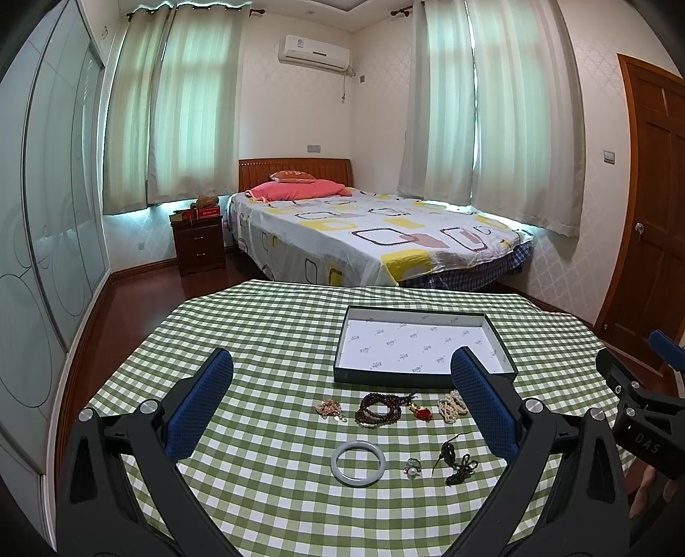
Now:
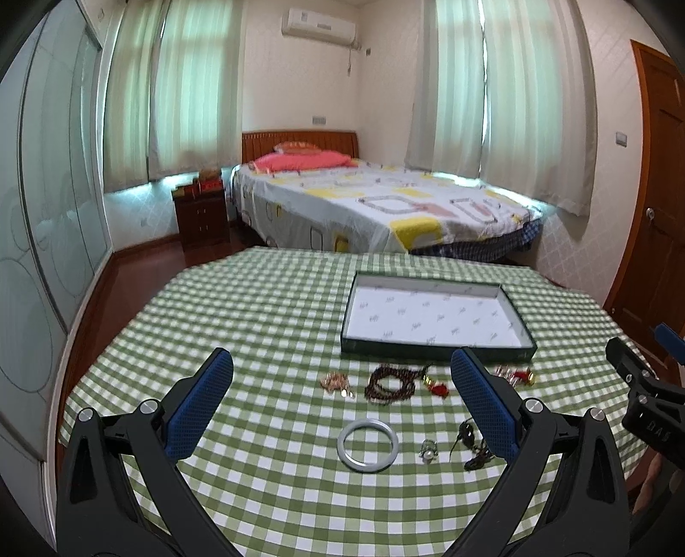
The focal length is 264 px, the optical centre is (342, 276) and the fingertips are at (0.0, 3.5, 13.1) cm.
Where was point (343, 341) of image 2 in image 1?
[336, 371]
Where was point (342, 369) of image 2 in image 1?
[335, 396]
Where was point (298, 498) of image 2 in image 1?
[296, 509]
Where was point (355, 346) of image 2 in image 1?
[347, 375]
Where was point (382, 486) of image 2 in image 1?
[371, 498]
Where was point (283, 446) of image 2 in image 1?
[283, 464]
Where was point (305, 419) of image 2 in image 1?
[302, 440]
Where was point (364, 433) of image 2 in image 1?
[354, 453]
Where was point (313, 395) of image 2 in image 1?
[308, 419]
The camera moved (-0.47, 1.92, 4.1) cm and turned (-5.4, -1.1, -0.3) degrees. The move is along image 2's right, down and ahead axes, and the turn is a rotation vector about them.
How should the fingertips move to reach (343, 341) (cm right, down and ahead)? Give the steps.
Match in image 1: (336, 371)
Lens distortion: small
With the camera's turn undone = (336, 371) rotated by (5.4, 1.1, 0.3) degrees = (341, 344)
Shift in y = 344 - 341 = 3 px, too small to triangulate
Depth ≈ 38.0 cm
Right of the camera ≈ 0.0 cm
Down from the camera ≈ 9.5 cm
From the fingertips = (right, down, depth) - fingertips = (0.0, 9.5, 38.0) - (0.0, 3.5, 13.1) = (0.0, 6.0, 24.9) cm
Is that point where the fingertips would close? no
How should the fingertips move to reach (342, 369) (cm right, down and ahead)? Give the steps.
Match in image 1: (335, 396)
Lens distortion: small
With the camera's turn undone = (335, 396) rotated by (5.4, 1.1, 0.3) degrees = (340, 367)
Shift in x = 340 - 342 = -2 px, too small to triangulate
Depth ≈ 36.1 cm
Right of the camera ≈ 0.0 cm
Down from the camera ≈ 13.3 cm
From the fingertips = (right, down, depth) - fingertips = (0.0, 13.3, 36.1) - (0.0, 3.5, 13.1) = (0.0, 9.8, 23.0) cm
Is that point where the fingertips would close? no
